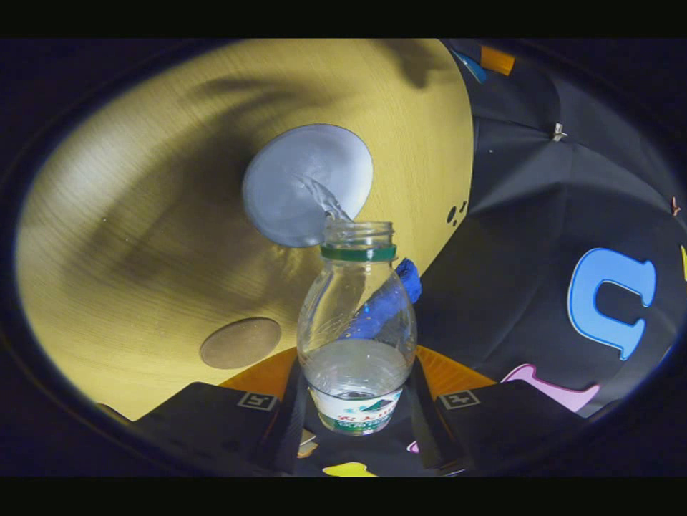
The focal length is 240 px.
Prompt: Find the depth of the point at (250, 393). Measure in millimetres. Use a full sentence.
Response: In camera coordinates, the point at (250, 393) has a depth of 74 millimetres.

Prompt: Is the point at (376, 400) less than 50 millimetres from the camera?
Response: Nope.

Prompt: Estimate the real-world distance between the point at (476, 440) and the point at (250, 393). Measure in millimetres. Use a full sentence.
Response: Measured in 3D, the distance from the point at (476, 440) to the point at (250, 393) is 85 millimetres.

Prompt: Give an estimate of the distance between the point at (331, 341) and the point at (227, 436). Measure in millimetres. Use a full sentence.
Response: In the real scene, the point at (331, 341) and the point at (227, 436) are separated by 63 millimetres, point to point.

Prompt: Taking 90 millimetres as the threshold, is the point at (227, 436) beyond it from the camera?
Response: Nope.

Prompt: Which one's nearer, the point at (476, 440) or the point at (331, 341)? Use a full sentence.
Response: Out of the point at (476, 440) and the point at (331, 341), closest to the camera is the point at (476, 440).

